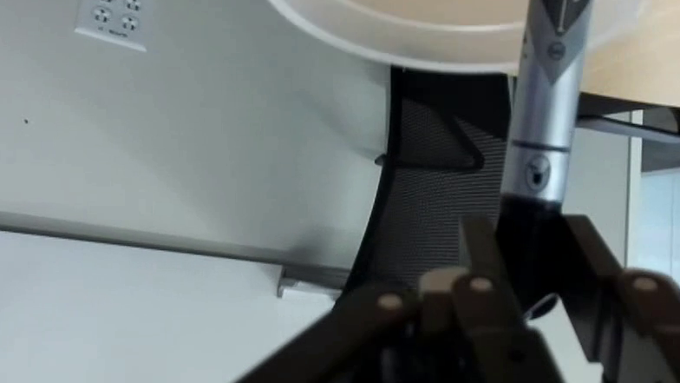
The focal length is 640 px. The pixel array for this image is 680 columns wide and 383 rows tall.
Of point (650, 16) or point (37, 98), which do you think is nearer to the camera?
point (650, 16)

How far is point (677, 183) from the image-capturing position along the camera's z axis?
11.461 ft

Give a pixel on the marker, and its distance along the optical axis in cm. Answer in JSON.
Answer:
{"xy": [554, 45], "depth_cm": 14.9}

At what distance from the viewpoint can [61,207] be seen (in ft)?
3.665

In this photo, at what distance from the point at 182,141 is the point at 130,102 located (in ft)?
0.365

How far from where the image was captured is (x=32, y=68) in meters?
1.115

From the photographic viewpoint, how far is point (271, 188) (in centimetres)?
129.2

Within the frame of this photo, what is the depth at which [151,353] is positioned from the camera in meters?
1.157

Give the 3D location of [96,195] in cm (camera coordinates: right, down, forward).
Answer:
(-41.3, 0.7, 114.4)

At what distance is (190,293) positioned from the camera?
119.6cm

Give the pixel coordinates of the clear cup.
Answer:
(403, 33)

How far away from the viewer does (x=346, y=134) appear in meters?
1.376

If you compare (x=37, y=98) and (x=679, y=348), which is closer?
(x=679, y=348)

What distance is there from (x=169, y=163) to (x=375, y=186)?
1.425 ft

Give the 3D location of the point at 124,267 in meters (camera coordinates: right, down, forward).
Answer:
(-0.369, 0.130, 1.150)

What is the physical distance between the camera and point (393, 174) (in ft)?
4.381

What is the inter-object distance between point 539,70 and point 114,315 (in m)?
1.099

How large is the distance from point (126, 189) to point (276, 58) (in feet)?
1.290

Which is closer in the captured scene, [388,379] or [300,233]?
[388,379]
